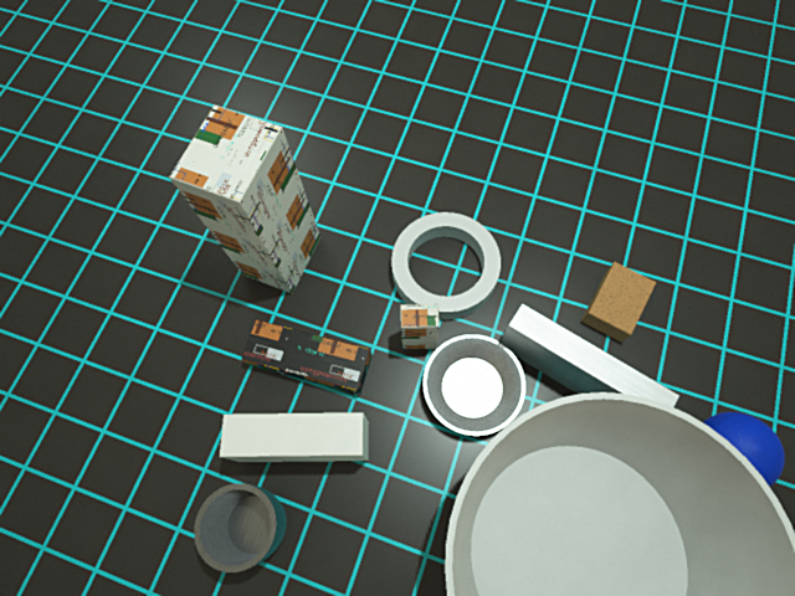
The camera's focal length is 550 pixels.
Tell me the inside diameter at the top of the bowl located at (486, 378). 87 mm
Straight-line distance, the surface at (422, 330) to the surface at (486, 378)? 88 mm
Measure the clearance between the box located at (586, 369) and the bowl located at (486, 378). 4 mm
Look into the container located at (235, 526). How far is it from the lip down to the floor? 56 mm
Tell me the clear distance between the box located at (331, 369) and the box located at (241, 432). 25 mm
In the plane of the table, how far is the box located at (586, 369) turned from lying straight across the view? 34 deg
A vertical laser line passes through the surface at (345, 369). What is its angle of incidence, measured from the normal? 0 deg
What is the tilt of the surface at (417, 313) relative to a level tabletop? 0 deg
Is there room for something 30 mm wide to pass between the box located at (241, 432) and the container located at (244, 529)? no
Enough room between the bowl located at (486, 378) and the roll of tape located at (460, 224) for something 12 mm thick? yes
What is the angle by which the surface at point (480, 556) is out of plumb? 90 deg
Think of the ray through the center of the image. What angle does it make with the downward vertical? 20 deg
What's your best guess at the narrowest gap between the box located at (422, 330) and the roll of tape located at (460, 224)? 10 mm
